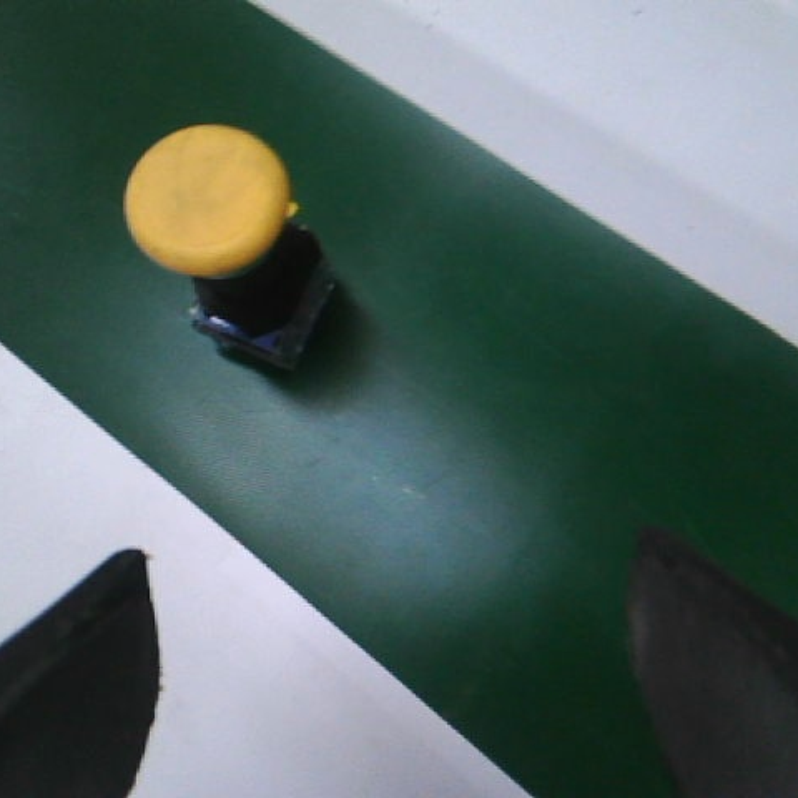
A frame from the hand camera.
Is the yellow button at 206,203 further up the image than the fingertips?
yes

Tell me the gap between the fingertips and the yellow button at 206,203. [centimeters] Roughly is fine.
11

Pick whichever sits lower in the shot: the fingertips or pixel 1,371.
the fingertips

